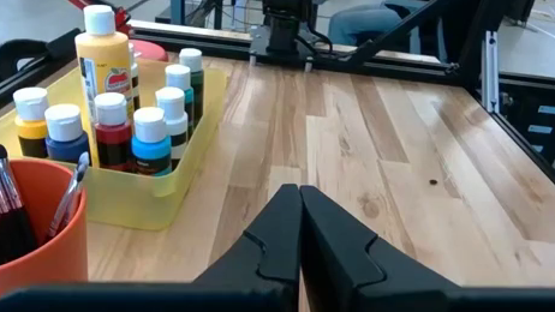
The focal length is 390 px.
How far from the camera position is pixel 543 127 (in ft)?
2.620

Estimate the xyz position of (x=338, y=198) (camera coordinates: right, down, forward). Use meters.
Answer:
(0.065, 0.046, 0.428)

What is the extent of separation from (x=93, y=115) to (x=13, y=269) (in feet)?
0.822

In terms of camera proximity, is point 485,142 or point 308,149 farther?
point 485,142

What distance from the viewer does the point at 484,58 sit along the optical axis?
2.327 feet

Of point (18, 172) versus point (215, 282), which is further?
point (18, 172)

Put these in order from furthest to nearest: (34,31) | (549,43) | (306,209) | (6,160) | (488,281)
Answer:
(549,43) → (34,31) → (488,281) → (6,160) → (306,209)

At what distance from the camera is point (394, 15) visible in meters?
2.129

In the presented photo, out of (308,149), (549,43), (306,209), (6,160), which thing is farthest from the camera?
(549,43)

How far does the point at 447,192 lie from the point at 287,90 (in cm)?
30.7

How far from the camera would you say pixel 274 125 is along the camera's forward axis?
0.551 meters

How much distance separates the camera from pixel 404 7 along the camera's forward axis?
6.739 ft

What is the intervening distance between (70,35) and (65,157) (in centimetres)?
40.2

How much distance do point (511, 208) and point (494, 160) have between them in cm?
10.9

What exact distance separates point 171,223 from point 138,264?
0.053 meters

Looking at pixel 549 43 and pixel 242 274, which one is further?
pixel 549 43

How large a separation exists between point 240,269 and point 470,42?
79.3cm

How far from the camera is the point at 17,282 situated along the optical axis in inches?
6.62

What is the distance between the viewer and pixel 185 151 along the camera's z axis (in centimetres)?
36.1

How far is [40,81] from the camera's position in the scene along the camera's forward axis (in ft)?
1.882

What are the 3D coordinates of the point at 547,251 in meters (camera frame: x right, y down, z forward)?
(0.268, 0.095, 0.397)

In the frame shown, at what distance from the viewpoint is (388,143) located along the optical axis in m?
0.546

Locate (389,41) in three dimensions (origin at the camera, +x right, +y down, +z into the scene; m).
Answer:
(0.215, -0.220, 0.746)
